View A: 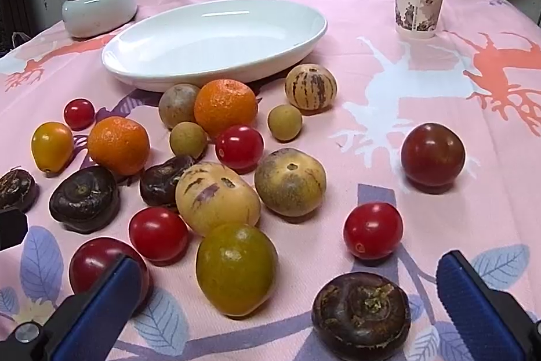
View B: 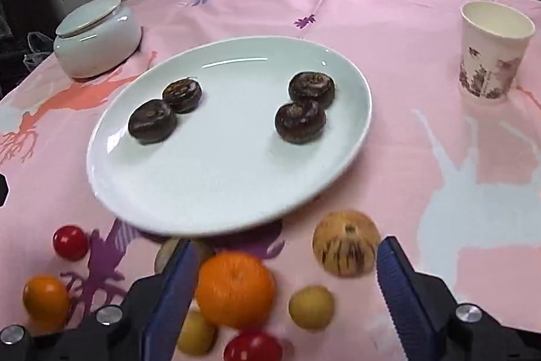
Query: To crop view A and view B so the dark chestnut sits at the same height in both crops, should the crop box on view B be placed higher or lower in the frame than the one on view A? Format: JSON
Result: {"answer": "higher"}
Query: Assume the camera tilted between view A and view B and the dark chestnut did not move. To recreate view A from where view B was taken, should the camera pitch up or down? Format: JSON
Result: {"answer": "up"}
